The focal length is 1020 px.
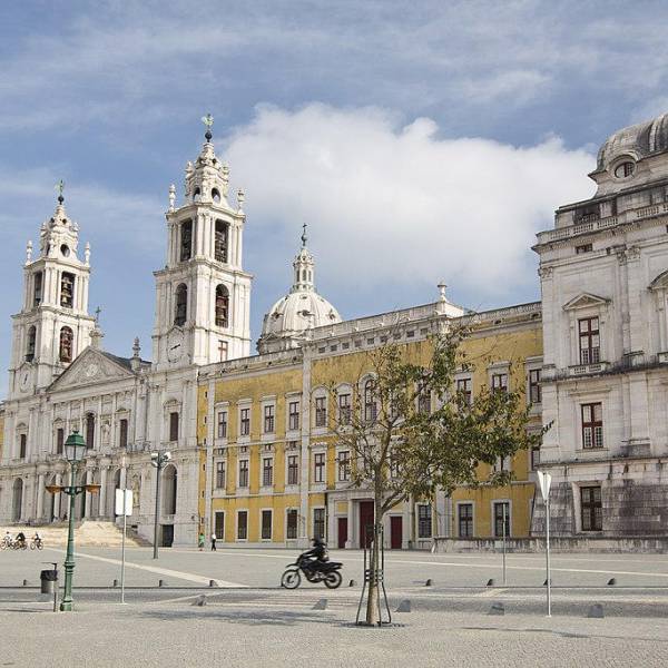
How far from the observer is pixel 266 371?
6056cm

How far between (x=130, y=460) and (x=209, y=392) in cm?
858

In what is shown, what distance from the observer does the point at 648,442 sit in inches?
1559

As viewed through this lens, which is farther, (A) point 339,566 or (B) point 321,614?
(A) point 339,566

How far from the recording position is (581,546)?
3772cm

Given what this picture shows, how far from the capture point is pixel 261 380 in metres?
60.8

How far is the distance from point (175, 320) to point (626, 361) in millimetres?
35350

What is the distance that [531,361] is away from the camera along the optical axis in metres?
47.0

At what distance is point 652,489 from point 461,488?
11.8 m

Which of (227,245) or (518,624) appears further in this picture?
(227,245)

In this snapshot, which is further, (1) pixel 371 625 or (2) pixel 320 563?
(2) pixel 320 563

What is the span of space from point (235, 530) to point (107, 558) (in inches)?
675

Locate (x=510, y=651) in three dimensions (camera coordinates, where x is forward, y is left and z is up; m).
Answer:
(13.26, -2.30, -4.15)

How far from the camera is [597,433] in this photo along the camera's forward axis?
4150 centimetres

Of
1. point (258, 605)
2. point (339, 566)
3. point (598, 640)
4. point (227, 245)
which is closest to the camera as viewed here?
point (598, 640)

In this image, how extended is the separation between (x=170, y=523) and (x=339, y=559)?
27708 millimetres

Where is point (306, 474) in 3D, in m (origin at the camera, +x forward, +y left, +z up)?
(56.84, 1.53, -7.88)

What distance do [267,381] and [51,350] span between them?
25.8 meters

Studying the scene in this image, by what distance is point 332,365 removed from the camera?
56344 mm

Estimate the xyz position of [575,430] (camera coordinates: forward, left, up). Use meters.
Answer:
(42.00, -9.96, -3.98)

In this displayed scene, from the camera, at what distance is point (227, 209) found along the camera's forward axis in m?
70.1

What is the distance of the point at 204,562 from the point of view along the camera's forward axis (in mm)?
38688

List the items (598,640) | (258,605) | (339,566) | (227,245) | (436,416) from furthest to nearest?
(227,245) → (339,566) → (258,605) → (436,416) → (598,640)
